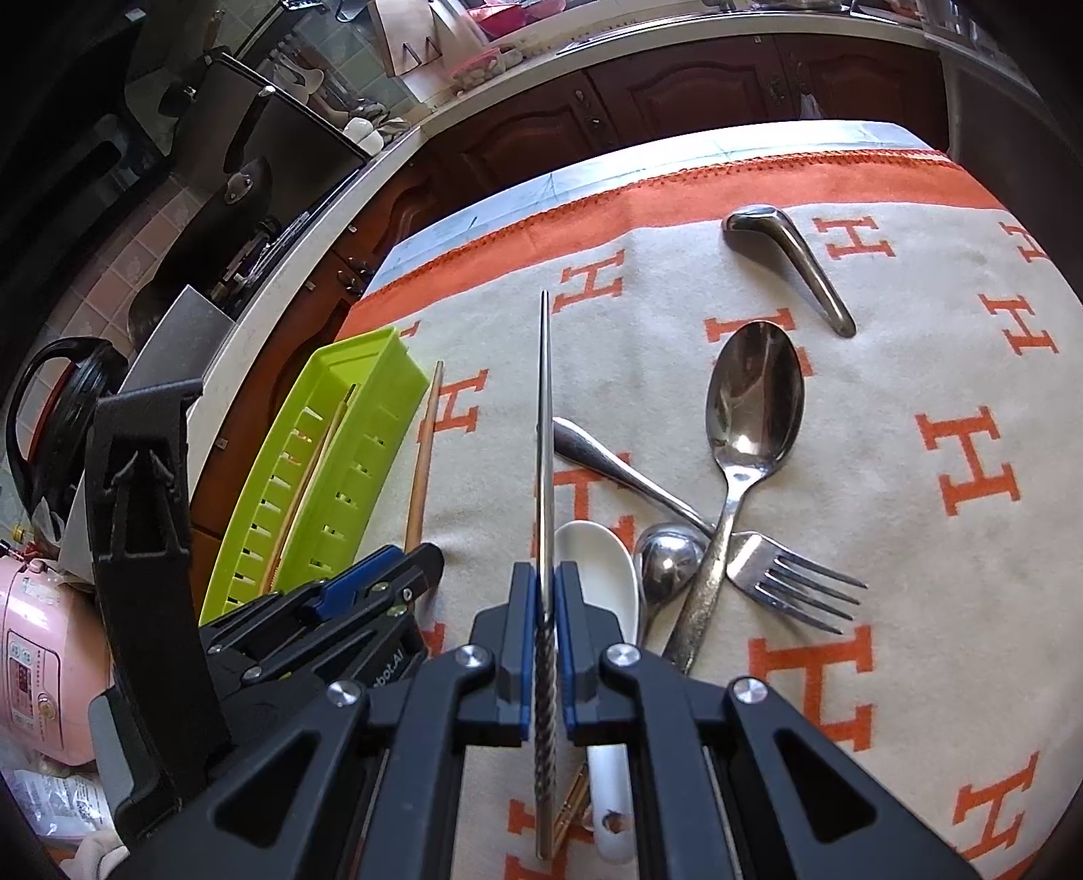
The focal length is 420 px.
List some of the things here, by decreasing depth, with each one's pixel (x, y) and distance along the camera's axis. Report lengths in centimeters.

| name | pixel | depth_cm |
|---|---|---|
| wooden chopstick | [415, 512] | 21.7 |
| green plastic basket | [344, 490] | 21.5 |
| metal spoon | [770, 221] | 16.6 |
| white spoon | [608, 579] | 14.7 |
| metal spoon | [667, 556] | 14.5 |
| metal spoon | [755, 402] | 13.8 |
| silver fork | [776, 577] | 12.3 |

